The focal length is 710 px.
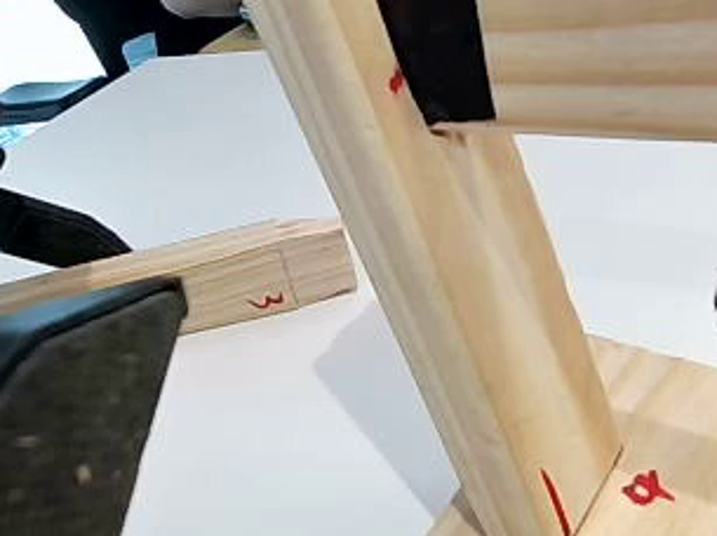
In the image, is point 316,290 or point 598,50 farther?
point 316,290

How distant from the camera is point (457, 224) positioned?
4.98 inches

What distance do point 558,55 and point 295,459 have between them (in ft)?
0.550

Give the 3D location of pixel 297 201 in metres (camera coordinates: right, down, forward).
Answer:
(-0.030, -0.034, 0.370)

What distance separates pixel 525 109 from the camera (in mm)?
107

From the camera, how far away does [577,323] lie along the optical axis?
147 mm

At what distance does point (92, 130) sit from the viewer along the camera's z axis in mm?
577

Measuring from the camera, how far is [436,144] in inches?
4.85

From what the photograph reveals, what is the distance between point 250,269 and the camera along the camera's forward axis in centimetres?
29.0

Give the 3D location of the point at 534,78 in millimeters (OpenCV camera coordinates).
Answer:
(26, -28, 104)

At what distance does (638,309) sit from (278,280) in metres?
0.140

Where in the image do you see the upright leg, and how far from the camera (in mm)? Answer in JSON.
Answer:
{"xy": [367, 114], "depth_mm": 115}

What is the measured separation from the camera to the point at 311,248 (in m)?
0.284

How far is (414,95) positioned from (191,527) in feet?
0.531

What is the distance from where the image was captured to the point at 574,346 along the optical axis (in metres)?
0.146

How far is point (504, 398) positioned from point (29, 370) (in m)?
0.086

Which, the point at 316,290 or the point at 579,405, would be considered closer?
the point at 579,405
